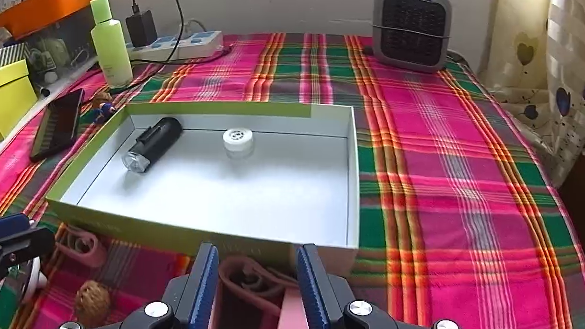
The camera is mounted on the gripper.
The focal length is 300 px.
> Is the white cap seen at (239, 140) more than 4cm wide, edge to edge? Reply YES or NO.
NO
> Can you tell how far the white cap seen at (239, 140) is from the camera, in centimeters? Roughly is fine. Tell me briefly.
25cm from the camera.
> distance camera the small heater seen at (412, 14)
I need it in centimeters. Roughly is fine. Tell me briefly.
Somewhere near 32cm.
